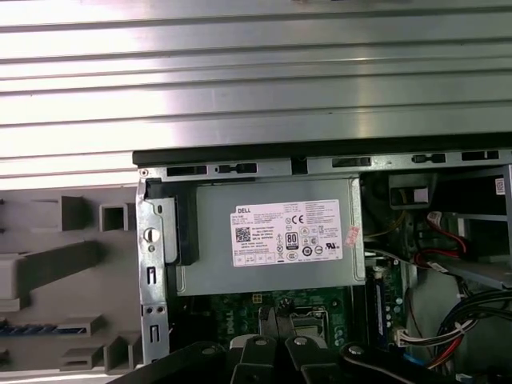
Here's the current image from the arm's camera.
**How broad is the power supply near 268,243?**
around 10.9 cm

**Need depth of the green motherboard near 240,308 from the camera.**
around 35.8 cm

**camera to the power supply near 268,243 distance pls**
around 22.2 cm

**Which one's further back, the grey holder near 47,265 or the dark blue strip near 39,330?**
the dark blue strip

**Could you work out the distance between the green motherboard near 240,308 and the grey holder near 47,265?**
around 19.7 cm

